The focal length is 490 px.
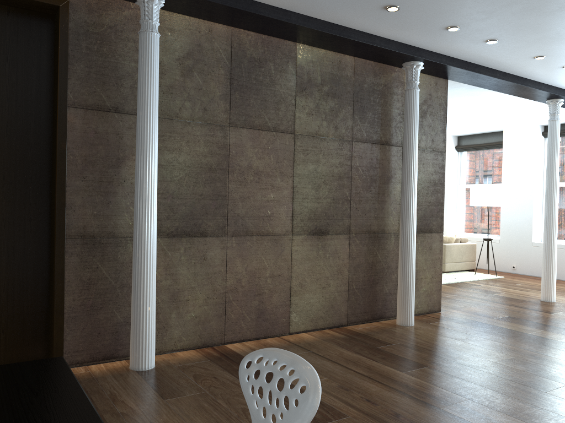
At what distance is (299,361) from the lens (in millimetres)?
1506

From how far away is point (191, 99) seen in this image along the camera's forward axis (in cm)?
425

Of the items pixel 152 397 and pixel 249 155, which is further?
pixel 249 155

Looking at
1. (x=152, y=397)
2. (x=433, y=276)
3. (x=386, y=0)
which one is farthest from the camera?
(x=433, y=276)

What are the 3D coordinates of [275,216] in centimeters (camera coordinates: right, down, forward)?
(-7, 5, 475)

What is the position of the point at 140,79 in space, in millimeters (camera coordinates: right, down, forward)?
(-1089, -1017, 3750)

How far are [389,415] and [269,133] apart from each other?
2.72 meters

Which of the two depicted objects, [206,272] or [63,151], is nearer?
[63,151]

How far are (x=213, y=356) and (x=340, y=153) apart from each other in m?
2.42

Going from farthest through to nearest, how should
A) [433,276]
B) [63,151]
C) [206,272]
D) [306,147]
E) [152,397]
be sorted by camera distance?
[433,276], [306,147], [206,272], [63,151], [152,397]

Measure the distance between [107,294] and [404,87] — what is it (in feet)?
12.9

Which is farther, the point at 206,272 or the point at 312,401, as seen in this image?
the point at 206,272

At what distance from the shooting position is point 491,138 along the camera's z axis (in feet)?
35.3

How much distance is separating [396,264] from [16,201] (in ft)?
12.9

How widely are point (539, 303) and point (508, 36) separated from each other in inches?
154

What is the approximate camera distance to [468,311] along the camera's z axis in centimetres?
621

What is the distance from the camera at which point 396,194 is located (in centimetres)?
564

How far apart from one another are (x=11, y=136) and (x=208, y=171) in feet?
5.11

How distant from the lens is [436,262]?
19.9ft

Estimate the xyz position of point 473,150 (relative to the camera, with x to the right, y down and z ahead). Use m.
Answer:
(4.33, -1.40, 11.11)

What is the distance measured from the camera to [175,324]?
422cm

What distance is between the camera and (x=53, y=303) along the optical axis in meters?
3.72

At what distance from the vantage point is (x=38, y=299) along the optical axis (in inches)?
151
